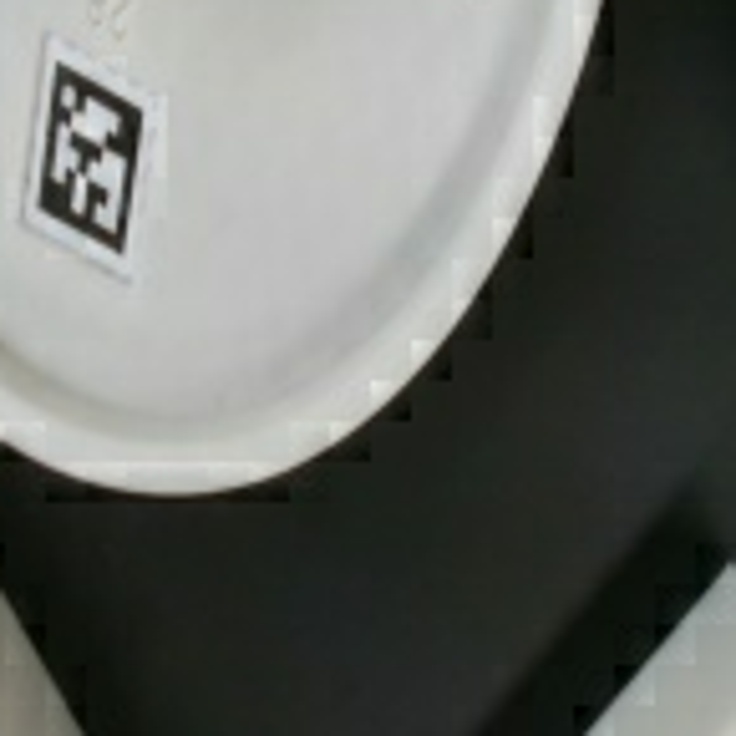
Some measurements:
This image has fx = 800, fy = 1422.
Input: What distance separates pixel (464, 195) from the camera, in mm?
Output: 186 millimeters.
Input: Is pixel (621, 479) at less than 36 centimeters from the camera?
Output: Yes.
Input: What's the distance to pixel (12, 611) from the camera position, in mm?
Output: 198 millimeters.
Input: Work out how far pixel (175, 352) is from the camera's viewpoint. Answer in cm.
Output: 19.0 centimeters.
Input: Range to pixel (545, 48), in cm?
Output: 18.3 centimeters.
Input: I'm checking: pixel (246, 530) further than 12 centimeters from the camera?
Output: Yes.
